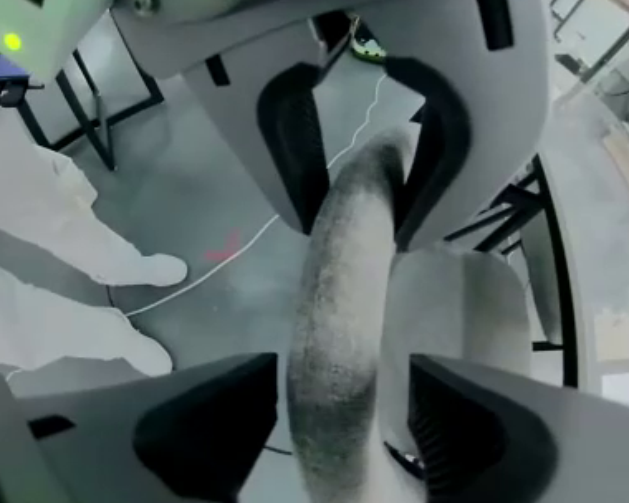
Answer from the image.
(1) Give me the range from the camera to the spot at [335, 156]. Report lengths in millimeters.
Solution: about 1088 mm
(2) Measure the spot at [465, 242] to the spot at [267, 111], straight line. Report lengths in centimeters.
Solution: about 118.2 cm
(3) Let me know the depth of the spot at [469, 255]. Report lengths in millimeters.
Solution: about 484 mm
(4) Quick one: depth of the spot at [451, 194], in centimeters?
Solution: about 8.3 cm
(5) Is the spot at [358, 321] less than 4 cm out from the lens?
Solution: no
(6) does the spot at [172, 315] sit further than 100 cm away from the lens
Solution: no
